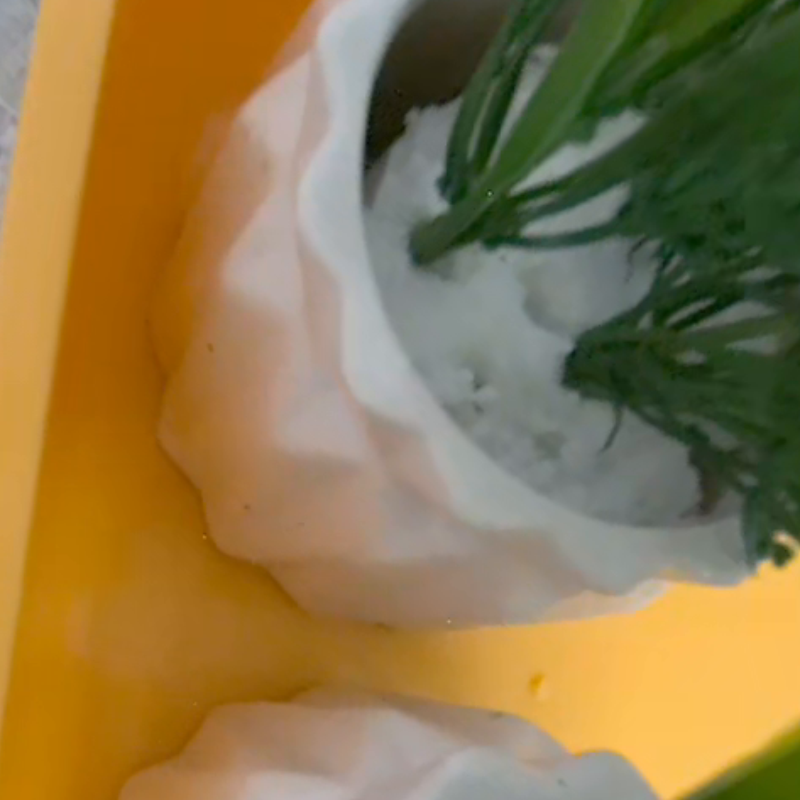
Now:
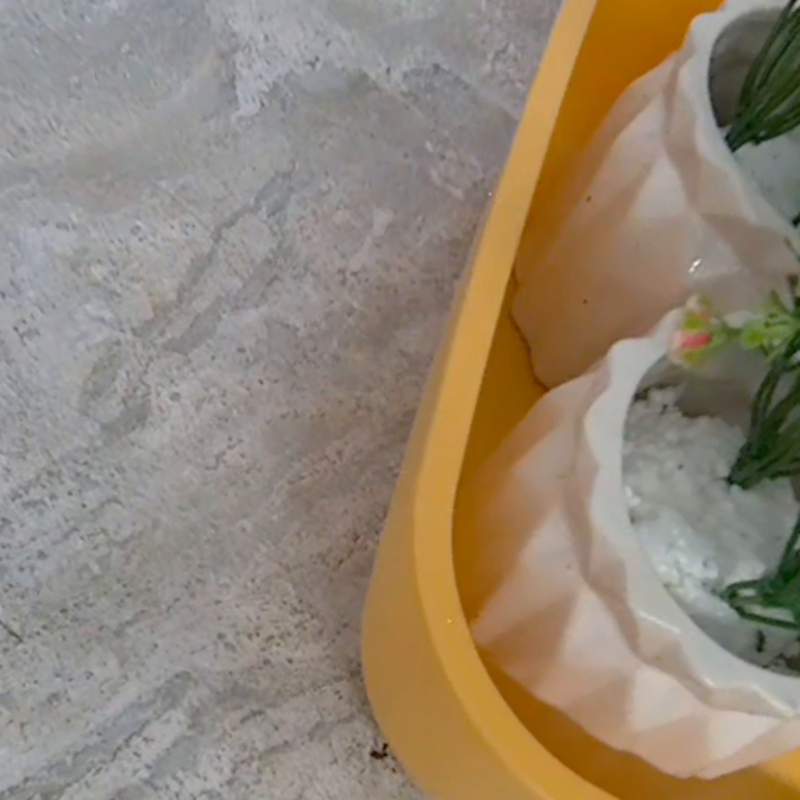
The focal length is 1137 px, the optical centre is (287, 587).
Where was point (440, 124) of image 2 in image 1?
out of view
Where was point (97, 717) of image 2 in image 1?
out of view
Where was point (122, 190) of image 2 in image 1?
out of view
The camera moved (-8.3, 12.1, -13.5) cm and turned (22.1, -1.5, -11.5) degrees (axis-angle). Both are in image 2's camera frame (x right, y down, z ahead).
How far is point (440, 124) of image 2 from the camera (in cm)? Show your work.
Same point in image 1: out of view, so can't triangulate
Depth ≈ 34.5 cm
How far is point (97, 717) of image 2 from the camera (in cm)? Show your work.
Same point in image 1: out of view, so can't triangulate
Depth ≈ 25.4 cm
